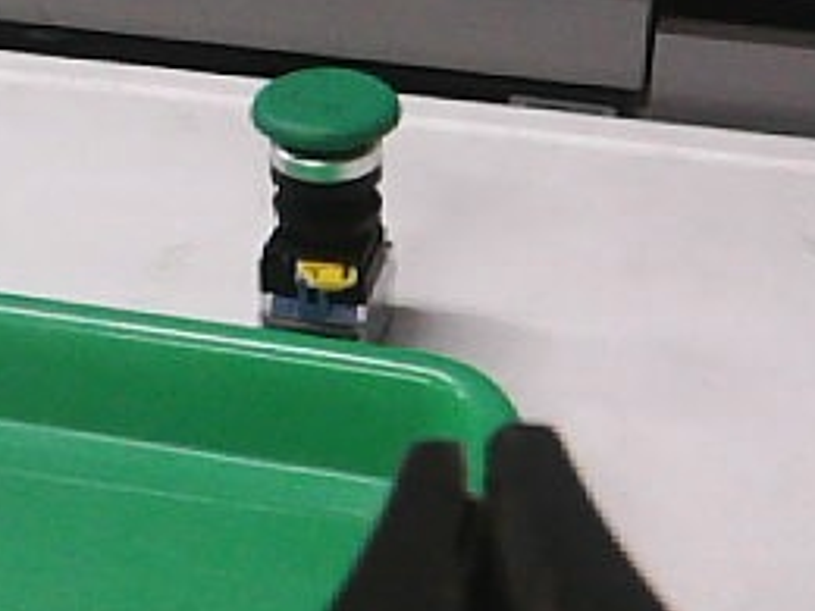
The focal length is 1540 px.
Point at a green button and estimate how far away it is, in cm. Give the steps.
Position in the image: (327, 111)
Opposite edges: (252, 112), (399, 112)
Size in the image = 399 − 252 = 147 px
Physical size ≈ 3.7 cm
Depth = focal length × physical size / size in the image = 1540 × 3.7 / 147 = 38.8 cm
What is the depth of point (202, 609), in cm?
34.2
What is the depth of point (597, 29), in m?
0.551
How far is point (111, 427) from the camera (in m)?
0.390
